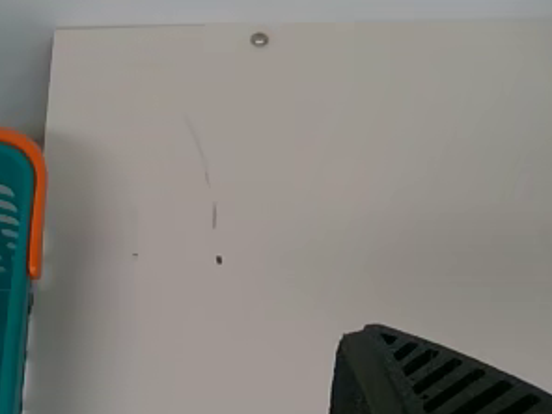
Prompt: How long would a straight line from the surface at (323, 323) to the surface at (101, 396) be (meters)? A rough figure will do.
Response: 0.15 m

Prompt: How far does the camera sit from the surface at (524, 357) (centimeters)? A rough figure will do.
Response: 48 cm

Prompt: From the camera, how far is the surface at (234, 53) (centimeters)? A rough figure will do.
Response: 60 cm

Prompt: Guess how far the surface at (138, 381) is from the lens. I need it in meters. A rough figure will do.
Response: 0.44 m

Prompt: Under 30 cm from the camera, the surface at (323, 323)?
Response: no

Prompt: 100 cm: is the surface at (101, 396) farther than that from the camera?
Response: no

